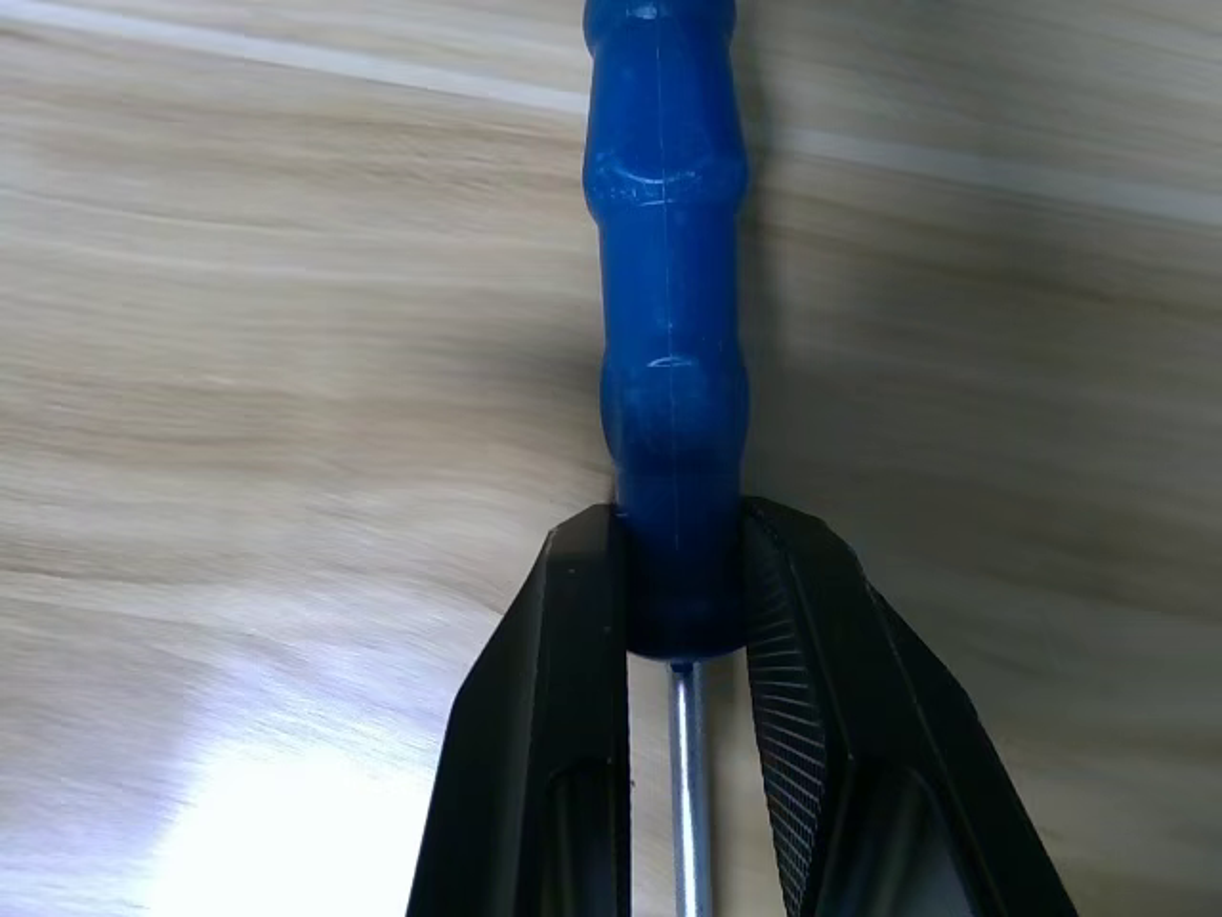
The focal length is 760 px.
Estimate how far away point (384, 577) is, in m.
0.112
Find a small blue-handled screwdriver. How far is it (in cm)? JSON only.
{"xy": [671, 304], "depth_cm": 8.9}
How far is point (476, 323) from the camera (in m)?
0.115
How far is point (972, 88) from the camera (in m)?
0.119
